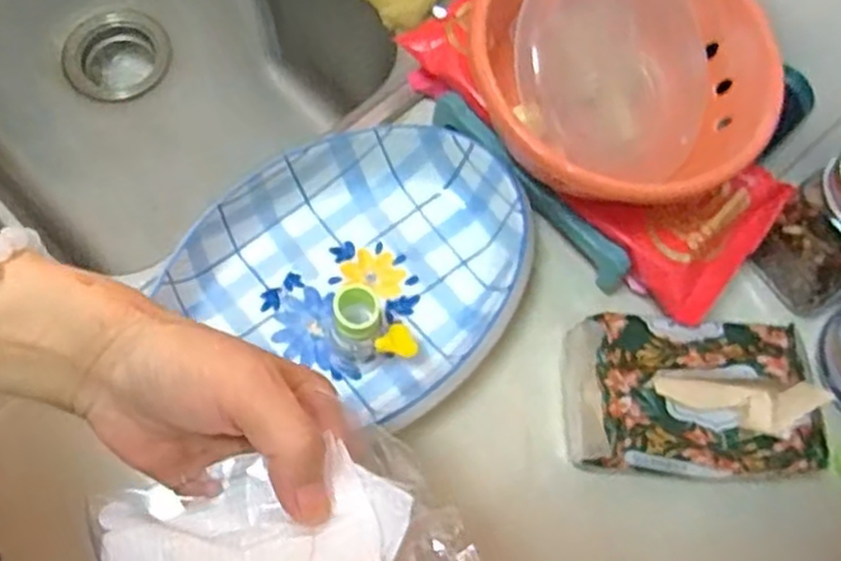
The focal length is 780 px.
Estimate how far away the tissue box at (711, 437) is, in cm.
46.7
